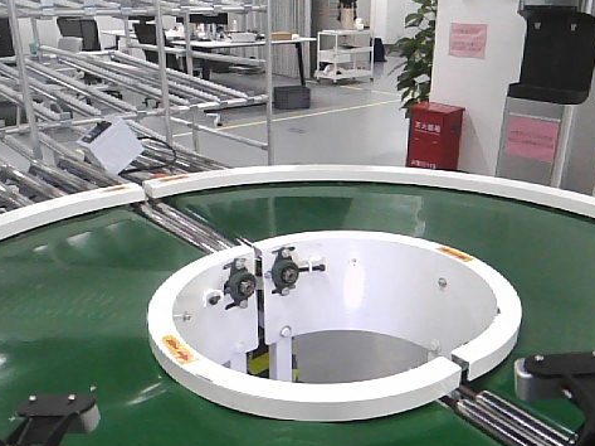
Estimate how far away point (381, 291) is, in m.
1.356
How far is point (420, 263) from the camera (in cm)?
127.9
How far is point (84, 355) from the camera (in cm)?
98.2
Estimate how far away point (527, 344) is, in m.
1.018
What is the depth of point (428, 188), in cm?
176.0
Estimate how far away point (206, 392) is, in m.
0.856
